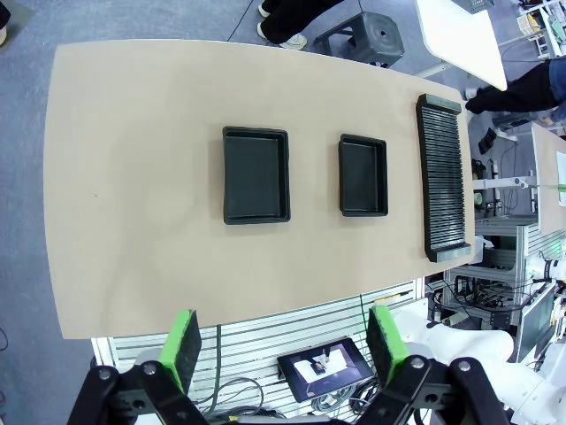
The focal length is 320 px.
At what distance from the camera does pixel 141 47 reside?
546mm

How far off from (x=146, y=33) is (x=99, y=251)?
1.293 metres

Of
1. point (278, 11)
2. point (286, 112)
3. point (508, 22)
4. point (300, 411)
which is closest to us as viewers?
point (286, 112)

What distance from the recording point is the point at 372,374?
81.0 cm

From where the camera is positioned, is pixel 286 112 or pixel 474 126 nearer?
pixel 286 112

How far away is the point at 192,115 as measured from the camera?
1.957 feet

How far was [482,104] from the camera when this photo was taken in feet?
6.956

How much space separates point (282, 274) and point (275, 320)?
0.215 meters

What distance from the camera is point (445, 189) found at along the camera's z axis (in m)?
0.867

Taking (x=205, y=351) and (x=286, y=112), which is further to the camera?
(x=205, y=351)

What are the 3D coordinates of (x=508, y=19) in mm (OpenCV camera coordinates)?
(2990, -2619, 2877)

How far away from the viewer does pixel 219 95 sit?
61.7 centimetres

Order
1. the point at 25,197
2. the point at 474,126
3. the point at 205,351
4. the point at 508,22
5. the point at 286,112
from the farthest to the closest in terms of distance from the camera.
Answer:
1. the point at 508,22
2. the point at 474,126
3. the point at 25,197
4. the point at 205,351
5. the point at 286,112

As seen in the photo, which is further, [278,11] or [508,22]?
[508,22]

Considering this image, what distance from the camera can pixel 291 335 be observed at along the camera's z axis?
847 mm

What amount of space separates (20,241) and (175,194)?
44.64 inches

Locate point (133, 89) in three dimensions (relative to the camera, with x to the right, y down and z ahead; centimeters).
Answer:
(-29.5, -24.9, 54.5)

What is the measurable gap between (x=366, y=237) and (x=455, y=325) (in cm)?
198.3

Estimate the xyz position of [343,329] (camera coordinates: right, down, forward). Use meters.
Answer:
(0.181, 0.341, 0.914)

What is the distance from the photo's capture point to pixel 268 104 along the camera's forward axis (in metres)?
0.661

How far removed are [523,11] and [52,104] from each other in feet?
18.576

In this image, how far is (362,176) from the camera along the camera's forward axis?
2.503 ft

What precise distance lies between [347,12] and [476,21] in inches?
39.35
